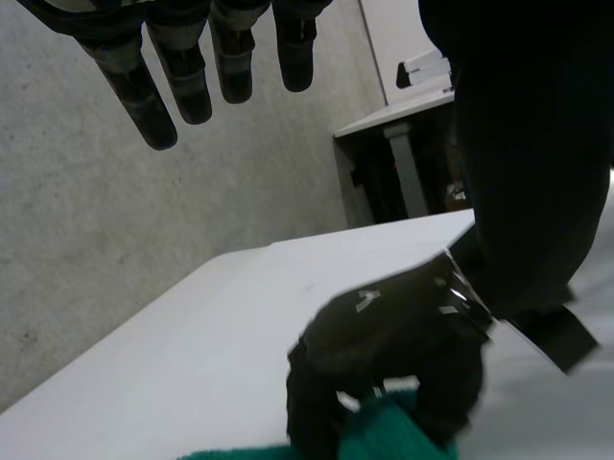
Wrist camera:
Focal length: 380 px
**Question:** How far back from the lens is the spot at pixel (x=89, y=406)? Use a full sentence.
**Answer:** Seen from the camera, the spot at pixel (x=89, y=406) lies at a depth of 464 millimeters.

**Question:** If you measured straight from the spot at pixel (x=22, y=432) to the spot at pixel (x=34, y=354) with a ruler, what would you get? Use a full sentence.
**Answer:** Between the spot at pixel (x=22, y=432) and the spot at pixel (x=34, y=354), the distance is 153 millimeters.

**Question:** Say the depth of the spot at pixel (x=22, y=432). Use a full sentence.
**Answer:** The distance from the camera to the spot at pixel (x=22, y=432) comes out to 464 millimeters.

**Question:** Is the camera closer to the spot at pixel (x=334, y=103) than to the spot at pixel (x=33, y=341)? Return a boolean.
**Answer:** false

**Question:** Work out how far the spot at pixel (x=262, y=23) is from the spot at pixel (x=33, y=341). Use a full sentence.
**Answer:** The direct distance between the spot at pixel (x=262, y=23) and the spot at pixel (x=33, y=341) works out to 1222 millimeters.

